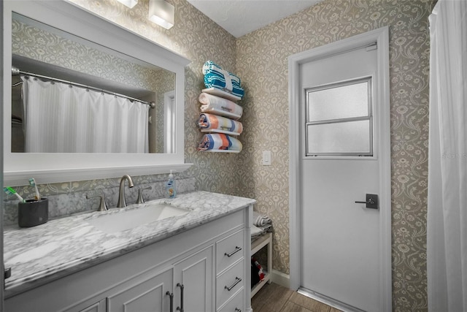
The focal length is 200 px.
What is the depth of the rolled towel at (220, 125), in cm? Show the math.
Edges: (197, 122), (242, 126)
Actual span across the view ≈ 40.1 cm
Span in the image = √((242 - 197)² + (126 - 122)²) = 45 px
Distance from the camera = focal length · actual span / span in the image = 200 · 40.1 / 45 = 178.2 cm
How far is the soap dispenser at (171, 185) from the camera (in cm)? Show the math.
Edges: (170, 170), (172, 198)
Actual span across the view ≈ 20.7 cm
Span in the image = √((172 - 170)² + (198 - 170)²) = 28 px
Distance from the camera = focal length · actual span / span in the image = 200 · 20.7 / 28 = 147.9 cm
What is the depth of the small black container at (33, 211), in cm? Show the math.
Edges: (17, 212), (48, 212)
Actual span across the view ≈ 13.7 cm
Span in the image = 48 - 17 = 31 px
Distance from the camera = focal length · actual span / span in the image = 200 · 13.7 / 31 = 88.4 cm
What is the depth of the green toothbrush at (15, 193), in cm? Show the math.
Edges: (4, 187), (25, 200)
Actual span across the view ≈ 11.1 cm
Span in the image = √((25 - 4)² + (200 - 187)²) = 25 px
Distance from the camera = focal length · actual span / span in the image = 200 · 11.1 / 25 = 88.8 cm
